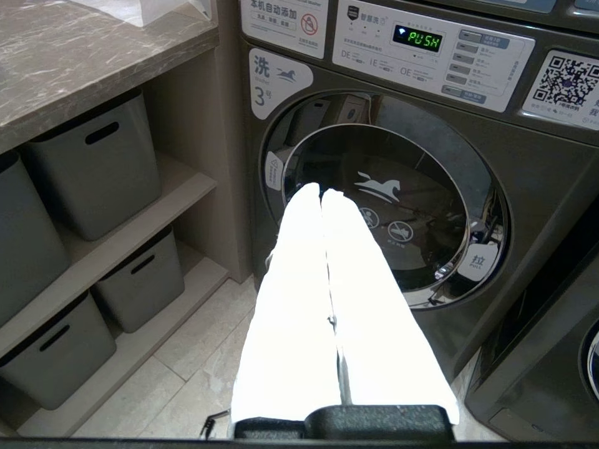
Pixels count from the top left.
(1) Depth check: which is nearer the camera, the spot at (113, 356) or the spot at (105, 184)?
Solution: The spot at (105, 184)
(2) For this image, is the spot at (173, 139) less than 87 inches away from the camera? Write 1 for yes and 0 for no.
Solution: 1
(3) Which one is closer up, the spot at (68, 339) or the spot at (254, 239)?
Solution: The spot at (68, 339)
(4) Range to the spot at (505, 37)?
Solution: ~21.3 inches
(5) The spot at (496, 313): more than 54 inches from the lens or not? Write 1 for yes and 0 for no.
Solution: 0
(6) Give me the direct distance from the spot at (254, 239) to the spot at (68, 339).
Solution: ~21.2 inches
(7) how far is it the spot at (173, 139) to the spot at (105, 184)
Solution: ~11.5 inches
